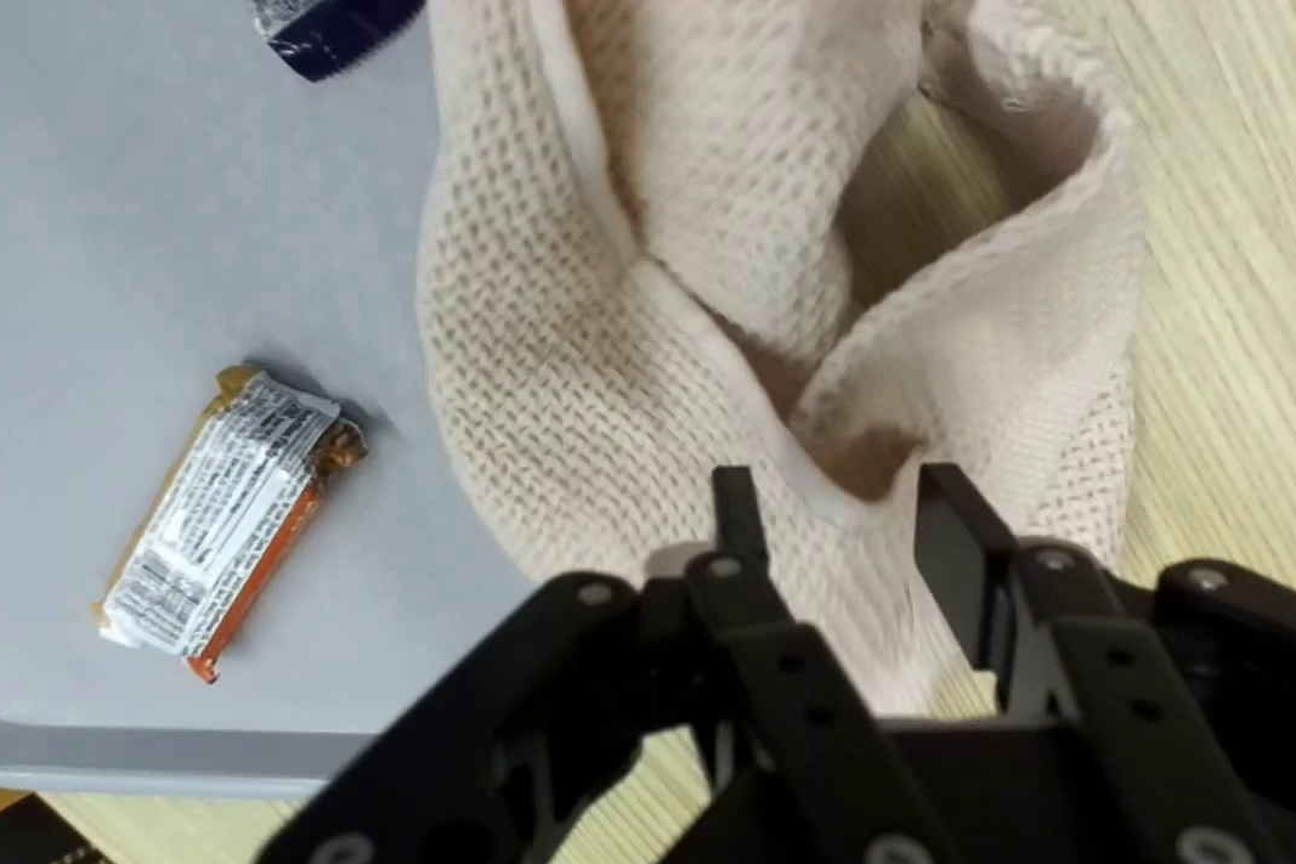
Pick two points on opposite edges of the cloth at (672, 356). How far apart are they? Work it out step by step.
Real size: about 18.0 cm
Edges: (426, 356), (1127, 356)
Size in pixels = 1127 - 426 = 701 px
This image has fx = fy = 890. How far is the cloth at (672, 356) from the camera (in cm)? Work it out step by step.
Distance = focal length * real size / size in pixels = 890 * 18.0 / 701 = 22.9 cm
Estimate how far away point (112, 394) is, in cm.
29.0
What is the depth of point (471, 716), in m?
0.095
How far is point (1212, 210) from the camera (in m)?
0.223
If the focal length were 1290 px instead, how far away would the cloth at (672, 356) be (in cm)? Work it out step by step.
Distance = focal length * real size / size in pixels = 1290 * 18.0 / 701 = 33.1 cm
